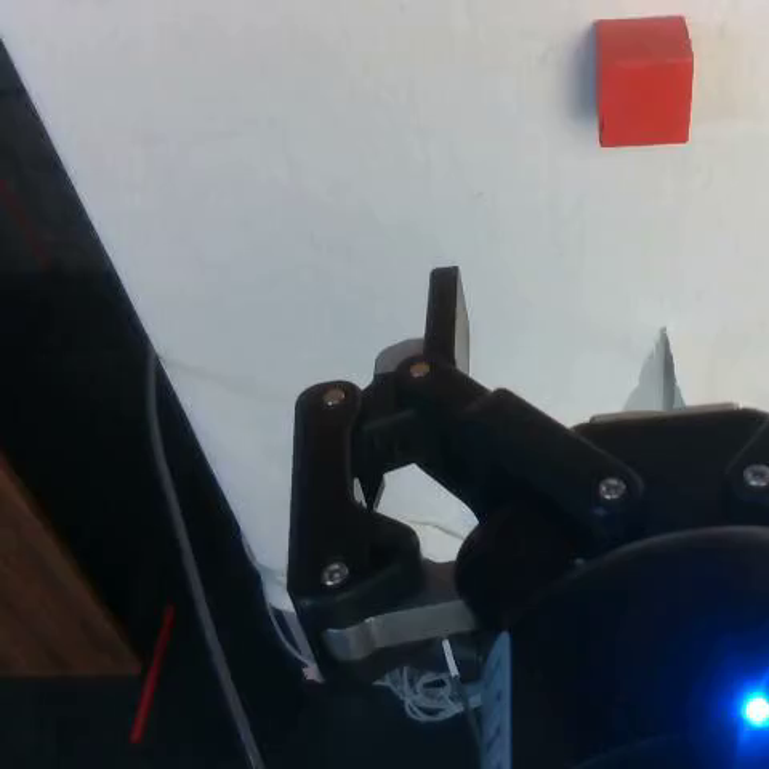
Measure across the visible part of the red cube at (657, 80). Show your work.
Actual size ~ 4.8 cm
Edges: (598, 82), (691, 80)
Size in the image = sqrt((691 - 598)**2 + (82 - 80)**2) = 93 px
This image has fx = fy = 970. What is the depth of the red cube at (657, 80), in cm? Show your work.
Distance from the camera = focal length * actual size / size in the image = 970 * 4.8 / 93 = 50.1 cm
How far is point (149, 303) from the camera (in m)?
0.696
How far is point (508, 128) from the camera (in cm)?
58.7
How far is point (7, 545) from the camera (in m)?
1.004
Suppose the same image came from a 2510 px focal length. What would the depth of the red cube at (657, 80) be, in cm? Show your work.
Distance from the camera = focal length * actual size / size in the image = 2510 * 4.8 / 93 = 129.5 cm
